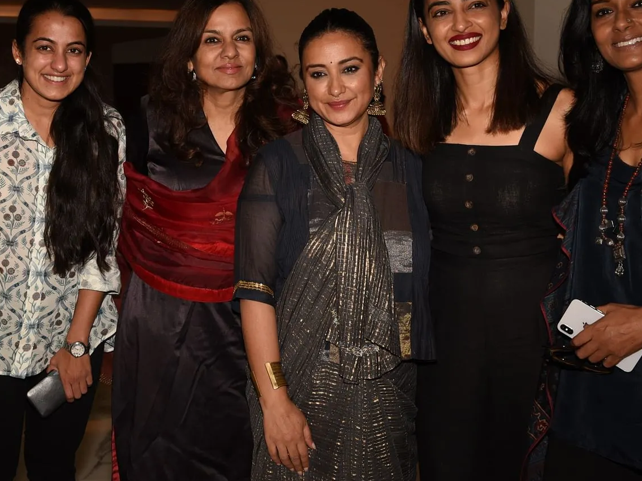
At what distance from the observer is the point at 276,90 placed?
7.75ft

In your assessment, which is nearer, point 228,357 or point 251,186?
point 251,186

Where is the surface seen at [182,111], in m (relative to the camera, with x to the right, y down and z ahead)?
(-0.37, -0.35, 2.30)

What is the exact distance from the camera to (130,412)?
7.65 ft

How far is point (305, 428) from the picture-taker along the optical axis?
6.31 feet

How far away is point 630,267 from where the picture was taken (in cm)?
179

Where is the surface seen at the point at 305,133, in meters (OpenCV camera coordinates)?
(-0.04, -0.25, 2.00)

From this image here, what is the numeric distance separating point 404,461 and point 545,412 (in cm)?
34

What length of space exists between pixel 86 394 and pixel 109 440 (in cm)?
183

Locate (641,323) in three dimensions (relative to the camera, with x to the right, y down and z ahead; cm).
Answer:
(61, 16, 171)

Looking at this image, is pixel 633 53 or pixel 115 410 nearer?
pixel 633 53

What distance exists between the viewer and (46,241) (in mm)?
2094

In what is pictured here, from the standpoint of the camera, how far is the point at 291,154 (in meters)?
1.98

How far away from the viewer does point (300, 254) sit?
6.35 feet

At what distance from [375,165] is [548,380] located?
1.97 feet

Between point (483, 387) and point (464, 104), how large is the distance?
67 centimetres

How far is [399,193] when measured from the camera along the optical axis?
2.01 meters

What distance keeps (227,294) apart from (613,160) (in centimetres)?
100

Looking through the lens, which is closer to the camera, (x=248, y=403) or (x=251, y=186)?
(x=251, y=186)

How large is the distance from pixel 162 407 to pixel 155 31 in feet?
37.6

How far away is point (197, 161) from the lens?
2276mm
